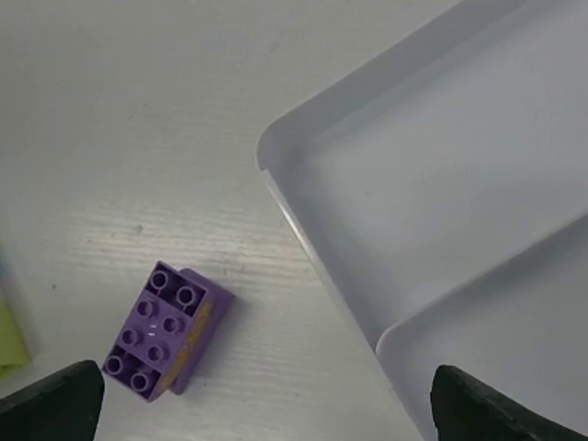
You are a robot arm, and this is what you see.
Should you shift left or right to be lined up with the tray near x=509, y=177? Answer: right
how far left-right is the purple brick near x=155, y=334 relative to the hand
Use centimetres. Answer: left: 5.8 cm
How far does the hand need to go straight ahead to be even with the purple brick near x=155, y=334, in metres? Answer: 0.090 m
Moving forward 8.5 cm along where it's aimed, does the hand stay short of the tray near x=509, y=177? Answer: yep
